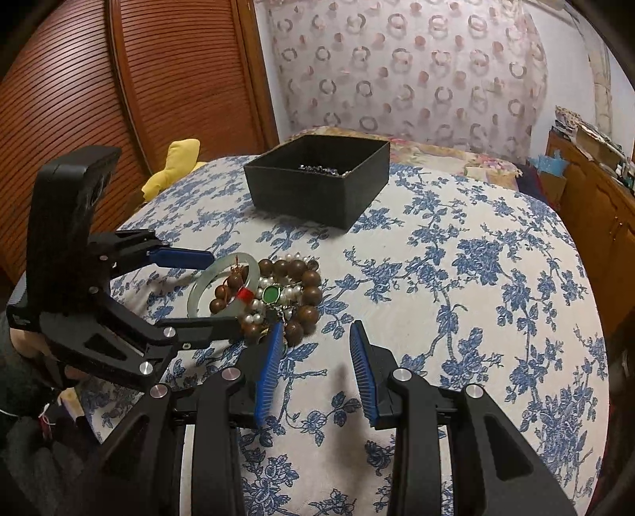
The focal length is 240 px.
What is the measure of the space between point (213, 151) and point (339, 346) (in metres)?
1.164

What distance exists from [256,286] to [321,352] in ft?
0.208

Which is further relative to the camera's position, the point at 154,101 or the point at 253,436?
the point at 154,101

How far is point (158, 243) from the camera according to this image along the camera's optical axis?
0.180 metres

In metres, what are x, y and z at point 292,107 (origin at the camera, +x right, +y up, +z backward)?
(-0.225, 1.530, -1.969)

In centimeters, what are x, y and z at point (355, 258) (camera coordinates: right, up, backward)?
(3.4, 0.8, -20.7)

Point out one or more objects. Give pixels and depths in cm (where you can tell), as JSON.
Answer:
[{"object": "blue-flowered cloth", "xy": [476, 278], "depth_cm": 17.3}, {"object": "slatted wooden door", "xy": [119, 99]}, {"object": "yellow soft toy", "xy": [175, 167], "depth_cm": 58.8}]

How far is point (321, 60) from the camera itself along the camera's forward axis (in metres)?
1.524

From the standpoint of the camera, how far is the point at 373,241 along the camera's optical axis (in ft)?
0.724

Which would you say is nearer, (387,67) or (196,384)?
(196,384)

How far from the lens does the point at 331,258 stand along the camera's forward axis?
212 millimetres

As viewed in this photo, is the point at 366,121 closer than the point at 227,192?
No

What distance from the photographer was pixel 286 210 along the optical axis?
263 mm

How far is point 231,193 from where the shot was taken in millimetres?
338

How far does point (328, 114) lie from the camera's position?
1901 millimetres

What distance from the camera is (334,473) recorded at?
95mm

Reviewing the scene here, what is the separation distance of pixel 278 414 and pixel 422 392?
0.093 m

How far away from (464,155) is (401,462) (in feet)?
4.611
